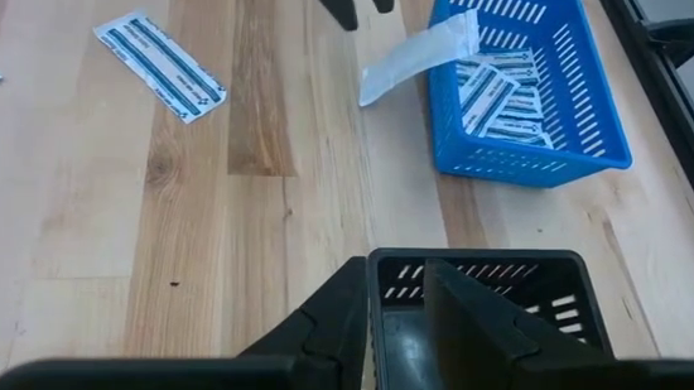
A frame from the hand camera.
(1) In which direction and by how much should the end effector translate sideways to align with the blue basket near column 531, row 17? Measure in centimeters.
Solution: 12.3 centimeters to the right.
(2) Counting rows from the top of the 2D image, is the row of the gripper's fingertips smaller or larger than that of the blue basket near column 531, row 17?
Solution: Larger.
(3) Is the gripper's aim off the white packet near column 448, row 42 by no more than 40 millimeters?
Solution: No.
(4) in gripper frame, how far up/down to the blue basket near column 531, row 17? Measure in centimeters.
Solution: 7.9 centimeters up.
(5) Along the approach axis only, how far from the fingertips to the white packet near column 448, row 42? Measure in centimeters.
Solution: ~16.0 centimeters.
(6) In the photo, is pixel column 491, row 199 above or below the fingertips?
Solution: Above.
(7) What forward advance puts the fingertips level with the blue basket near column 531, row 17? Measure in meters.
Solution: ~0.249 meters.
